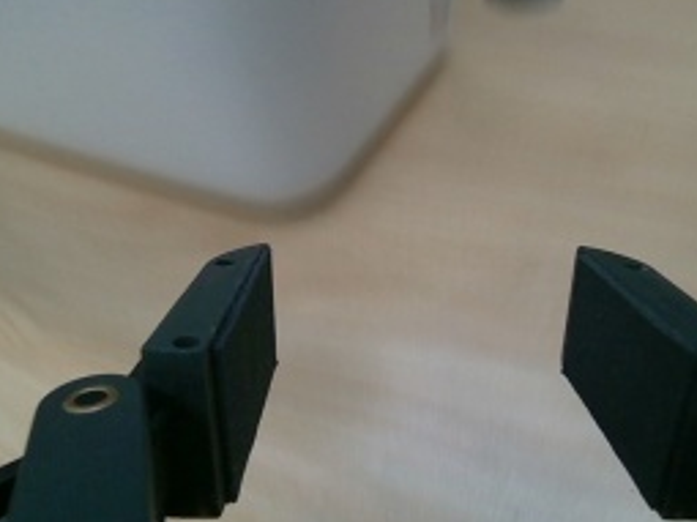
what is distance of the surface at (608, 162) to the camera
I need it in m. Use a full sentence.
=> The z-distance from the camera to the surface at (608, 162) is 0.239m.
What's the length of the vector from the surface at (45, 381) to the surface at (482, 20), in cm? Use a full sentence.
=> In the real scene, the surface at (45, 381) and the surface at (482, 20) are separated by 28.0cm, point to point.
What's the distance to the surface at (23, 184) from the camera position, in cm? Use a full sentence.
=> The z-distance from the camera to the surface at (23, 184) is 28.3cm.
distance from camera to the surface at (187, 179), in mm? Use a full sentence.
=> Along the camera's viewing axis, the surface at (187, 179) is 246mm out.
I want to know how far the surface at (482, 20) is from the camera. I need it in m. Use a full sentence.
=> The surface at (482, 20) appears at a camera distance of 0.331m.
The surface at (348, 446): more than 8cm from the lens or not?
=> Yes.
